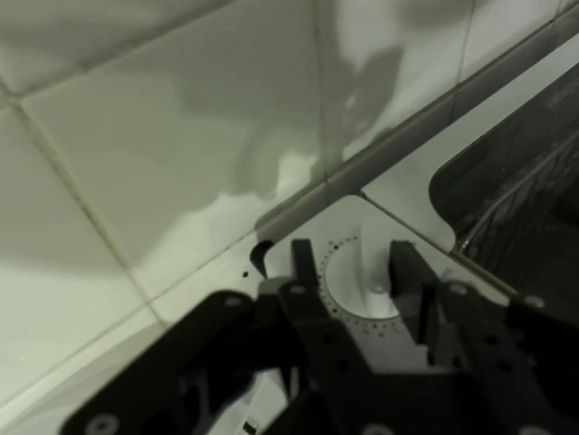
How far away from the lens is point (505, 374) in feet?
0.286

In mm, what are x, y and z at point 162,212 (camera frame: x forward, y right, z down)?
(181, -53, -2)

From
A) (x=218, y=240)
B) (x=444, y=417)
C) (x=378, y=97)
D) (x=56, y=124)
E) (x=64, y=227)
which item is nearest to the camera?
(x=444, y=417)

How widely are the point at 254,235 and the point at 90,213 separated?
0.301ft

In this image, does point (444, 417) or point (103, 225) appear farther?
point (103, 225)

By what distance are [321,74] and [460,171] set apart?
0.105 meters

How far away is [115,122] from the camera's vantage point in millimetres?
146

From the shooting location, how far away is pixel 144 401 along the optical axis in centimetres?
8.4

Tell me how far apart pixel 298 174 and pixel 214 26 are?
9.3 centimetres

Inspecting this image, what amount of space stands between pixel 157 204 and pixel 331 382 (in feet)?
0.387

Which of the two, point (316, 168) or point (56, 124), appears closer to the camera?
point (56, 124)

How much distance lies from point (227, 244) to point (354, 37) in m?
0.113

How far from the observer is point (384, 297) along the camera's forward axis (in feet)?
0.605

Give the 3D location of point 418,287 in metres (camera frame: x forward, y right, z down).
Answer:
(0.137, 0.039, 0.021)

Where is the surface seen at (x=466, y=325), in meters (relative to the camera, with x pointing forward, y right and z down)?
(0.104, 0.041, 0.025)

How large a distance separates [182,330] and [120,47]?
0.287 feet

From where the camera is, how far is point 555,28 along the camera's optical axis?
0.333 m

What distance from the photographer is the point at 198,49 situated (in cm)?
15.1

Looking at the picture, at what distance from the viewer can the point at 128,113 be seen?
147mm

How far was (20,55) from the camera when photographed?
11.7 centimetres

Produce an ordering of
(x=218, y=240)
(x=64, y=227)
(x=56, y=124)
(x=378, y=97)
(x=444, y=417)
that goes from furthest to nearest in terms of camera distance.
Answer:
(x=378, y=97), (x=218, y=240), (x=64, y=227), (x=56, y=124), (x=444, y=417)

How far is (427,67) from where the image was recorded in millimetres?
249

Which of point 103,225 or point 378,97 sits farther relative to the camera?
point 378,97
